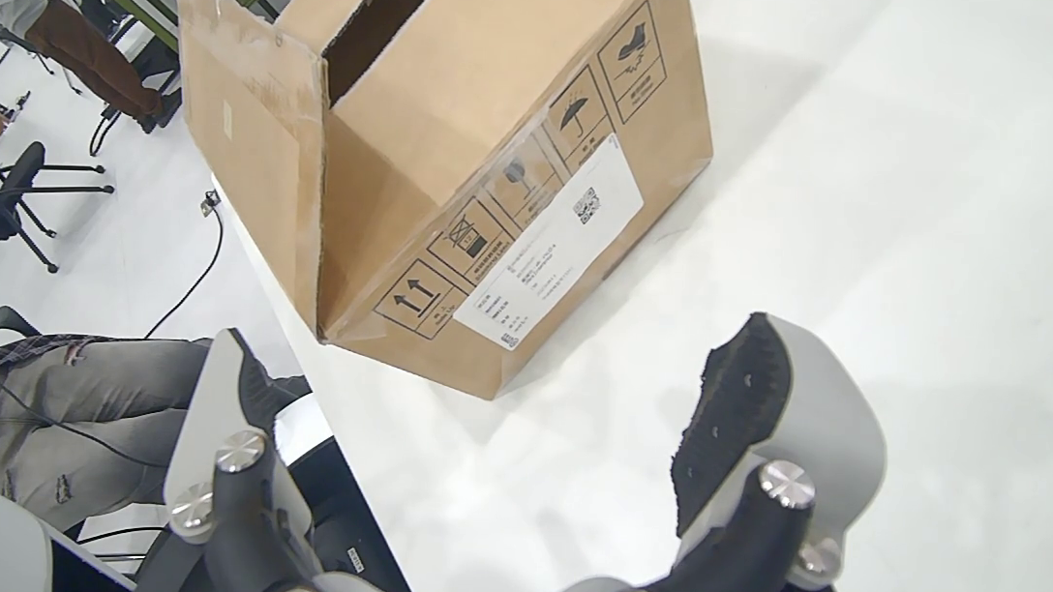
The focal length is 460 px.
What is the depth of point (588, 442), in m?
0.297
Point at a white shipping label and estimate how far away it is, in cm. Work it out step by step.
Pixel: (553, 251)
Edges: (482, 334), (629, 166)
Apparent size = √((629 − 482)² + (334 − 166)²) = 223 px
Physical size ≈ 13.2 cm
Distance = focal length × physical size / apparent size = 460 × 13.2 / 223 = 27.2 cm
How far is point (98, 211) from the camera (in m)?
2.443
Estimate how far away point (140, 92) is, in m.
2.365
